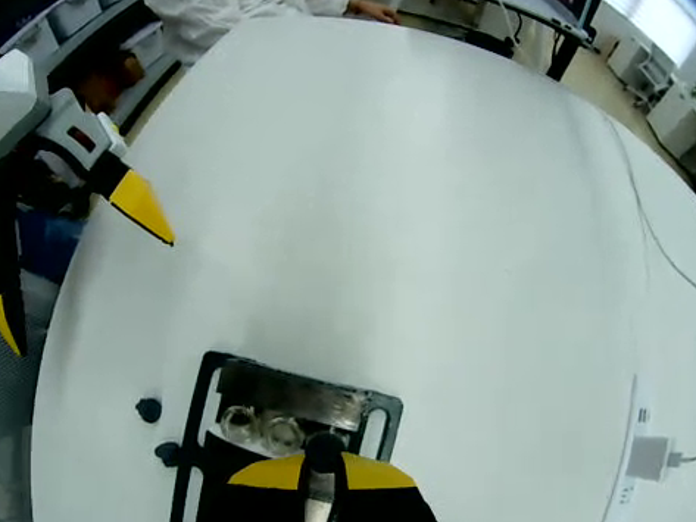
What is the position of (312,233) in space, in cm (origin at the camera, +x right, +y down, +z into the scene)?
(-2.6, -2.1, 23.3)

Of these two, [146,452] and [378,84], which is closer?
[146,452]

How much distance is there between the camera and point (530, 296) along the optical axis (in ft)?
0.735

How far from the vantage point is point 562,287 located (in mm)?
230

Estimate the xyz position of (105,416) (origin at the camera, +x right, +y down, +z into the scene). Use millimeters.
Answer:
(-190, 116, 166)

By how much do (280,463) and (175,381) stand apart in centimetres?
14.1

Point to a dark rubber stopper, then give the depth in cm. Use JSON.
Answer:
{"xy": [324, 447], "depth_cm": 11.0}

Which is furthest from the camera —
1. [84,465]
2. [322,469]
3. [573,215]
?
[573,215]

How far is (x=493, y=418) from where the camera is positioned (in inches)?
7.34

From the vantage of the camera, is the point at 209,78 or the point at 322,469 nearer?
the point at 322,469

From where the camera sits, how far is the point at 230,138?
27.1cm

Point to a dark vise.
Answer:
(205, 418)

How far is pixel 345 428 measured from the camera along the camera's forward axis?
14.2 cm

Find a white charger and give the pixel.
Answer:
(649, 456)

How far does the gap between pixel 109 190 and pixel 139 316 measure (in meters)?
0.113

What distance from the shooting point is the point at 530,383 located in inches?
7.76

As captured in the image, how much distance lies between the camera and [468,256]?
9.17 inches

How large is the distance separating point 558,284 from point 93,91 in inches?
69.67

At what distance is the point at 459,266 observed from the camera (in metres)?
0.229

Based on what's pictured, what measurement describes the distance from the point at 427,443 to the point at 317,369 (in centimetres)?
9.1
